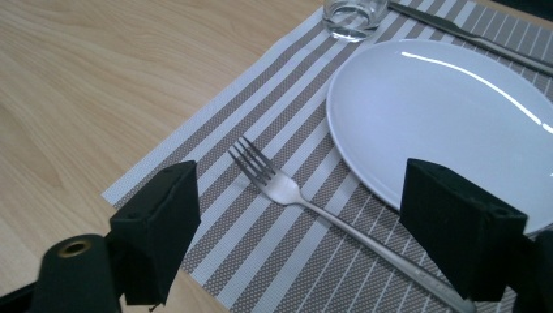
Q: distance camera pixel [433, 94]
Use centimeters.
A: 27 centimeters
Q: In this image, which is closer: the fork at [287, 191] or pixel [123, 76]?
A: the fork at [287, 191]
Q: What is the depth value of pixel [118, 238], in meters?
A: 0.06 meters
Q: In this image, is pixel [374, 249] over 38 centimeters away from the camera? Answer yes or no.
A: no
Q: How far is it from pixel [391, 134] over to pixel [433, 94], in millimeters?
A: 69 millimeters
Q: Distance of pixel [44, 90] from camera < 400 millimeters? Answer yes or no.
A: yes
